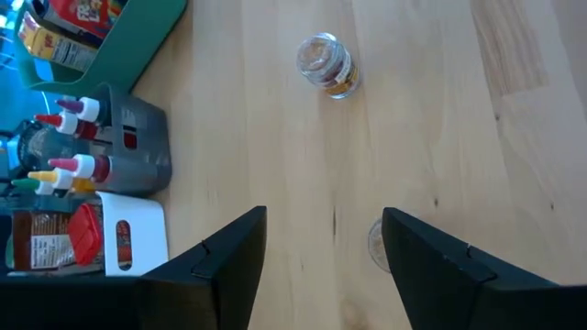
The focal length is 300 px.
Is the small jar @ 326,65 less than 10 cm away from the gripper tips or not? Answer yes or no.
No
